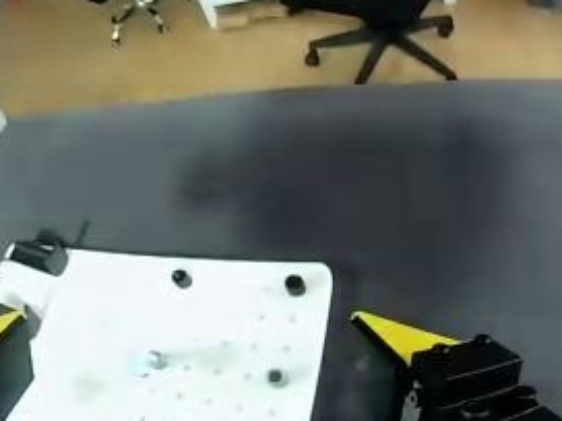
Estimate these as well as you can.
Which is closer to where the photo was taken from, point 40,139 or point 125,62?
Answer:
Point 40,139
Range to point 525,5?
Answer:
1.54 meters
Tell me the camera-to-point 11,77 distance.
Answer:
2.31 meters
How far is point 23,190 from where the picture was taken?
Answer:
0.42 meters
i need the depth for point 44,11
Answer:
2.92 meters
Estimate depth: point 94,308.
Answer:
0.30 meters
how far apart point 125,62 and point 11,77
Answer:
0.99 meters
